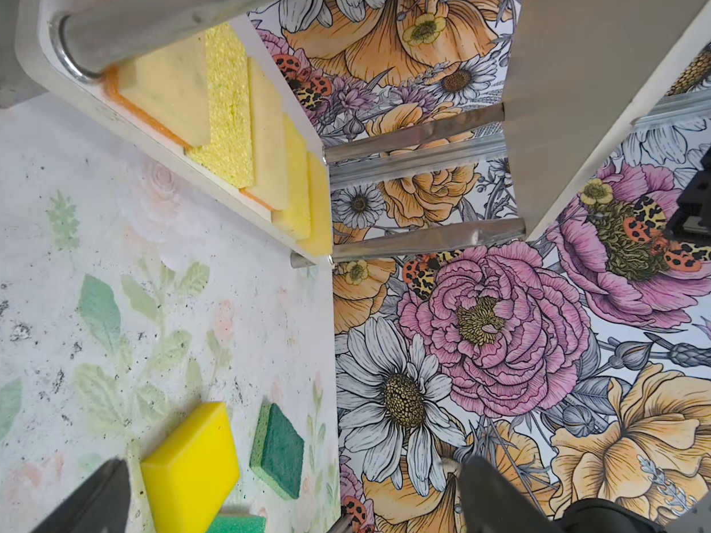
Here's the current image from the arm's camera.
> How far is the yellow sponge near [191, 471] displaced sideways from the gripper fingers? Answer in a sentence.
Centering the tool tip on the yellow sponge near [191, 471] calls for a sideways translation of 8.2cm left.
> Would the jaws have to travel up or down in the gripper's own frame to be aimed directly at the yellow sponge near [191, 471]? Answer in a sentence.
To aim directly at the yellow sponge near [191, 471], the end effector must shift, in its own frame, down.
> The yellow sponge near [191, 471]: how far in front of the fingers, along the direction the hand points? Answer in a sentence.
Along the gripper's pointing direction, the yellow sponge near [191, 471] lies ahead of the fingertips by 13.3cm.
